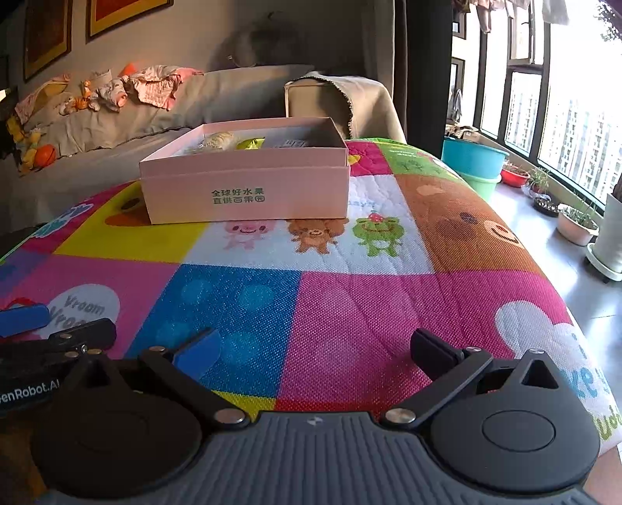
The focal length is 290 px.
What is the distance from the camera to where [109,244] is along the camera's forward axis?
239 mm

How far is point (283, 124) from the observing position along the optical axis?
15.16 inches

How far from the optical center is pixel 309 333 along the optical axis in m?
0.160

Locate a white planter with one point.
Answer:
(612, 237)

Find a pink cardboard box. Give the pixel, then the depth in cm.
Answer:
[245,194], 25.0 cm

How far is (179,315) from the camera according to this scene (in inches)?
6.64

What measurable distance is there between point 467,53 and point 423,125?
3049 mm

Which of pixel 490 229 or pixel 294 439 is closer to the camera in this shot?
pixel 294 439

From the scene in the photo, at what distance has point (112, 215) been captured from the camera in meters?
0.291

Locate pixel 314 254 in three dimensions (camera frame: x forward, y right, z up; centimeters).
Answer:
(22.1, -0.1, 0.6)

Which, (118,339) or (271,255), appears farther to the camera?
(271,255)

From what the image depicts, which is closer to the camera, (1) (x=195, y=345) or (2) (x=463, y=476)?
(2) (x=463, y=476)

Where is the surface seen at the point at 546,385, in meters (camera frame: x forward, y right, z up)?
(0.061, 0.071, -0.038)

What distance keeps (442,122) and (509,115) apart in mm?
2289

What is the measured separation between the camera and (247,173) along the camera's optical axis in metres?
0.239

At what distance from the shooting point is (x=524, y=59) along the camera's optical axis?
171.1 centimetres

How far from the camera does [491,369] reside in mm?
76

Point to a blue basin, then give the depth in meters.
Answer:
[474, 155], 1.110 meters

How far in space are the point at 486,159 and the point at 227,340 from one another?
1370 mm

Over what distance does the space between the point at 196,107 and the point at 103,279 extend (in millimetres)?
1268

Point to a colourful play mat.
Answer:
(350,295)
